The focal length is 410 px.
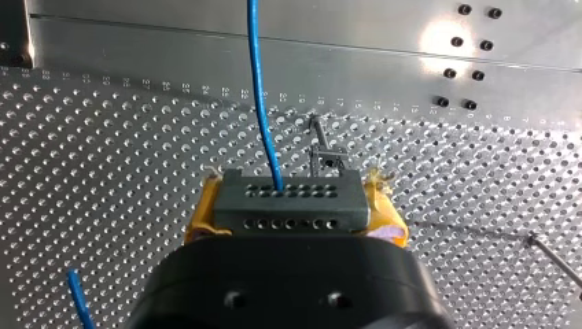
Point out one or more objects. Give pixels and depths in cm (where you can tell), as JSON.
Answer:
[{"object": "blue cable", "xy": [258, 89]}, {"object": "grey connector", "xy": [287, 209], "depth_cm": 11.0}]

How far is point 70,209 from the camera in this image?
47.2 centimetres

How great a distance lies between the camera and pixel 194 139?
0.446 metres

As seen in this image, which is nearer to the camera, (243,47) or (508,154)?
(243,47)

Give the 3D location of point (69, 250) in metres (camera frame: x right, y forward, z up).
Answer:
(-0.264, 0.494, -0.097)

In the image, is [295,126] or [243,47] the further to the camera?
[295,126]

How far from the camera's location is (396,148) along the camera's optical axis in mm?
452

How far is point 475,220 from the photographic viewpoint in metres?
0.489

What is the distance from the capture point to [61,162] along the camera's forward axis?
45.1 cm

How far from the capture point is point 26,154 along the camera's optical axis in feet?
1.466

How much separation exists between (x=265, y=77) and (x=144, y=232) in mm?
234

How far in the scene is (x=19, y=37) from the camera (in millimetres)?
397

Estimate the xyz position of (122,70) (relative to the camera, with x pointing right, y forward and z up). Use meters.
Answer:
(-0.168, 0.415, 0.100)

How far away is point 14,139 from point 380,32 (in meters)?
0.399

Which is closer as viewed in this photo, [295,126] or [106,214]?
[295,126]

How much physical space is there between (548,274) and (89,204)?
1.848 feet

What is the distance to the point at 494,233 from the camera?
0.495m

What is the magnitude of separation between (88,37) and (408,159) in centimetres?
35.3
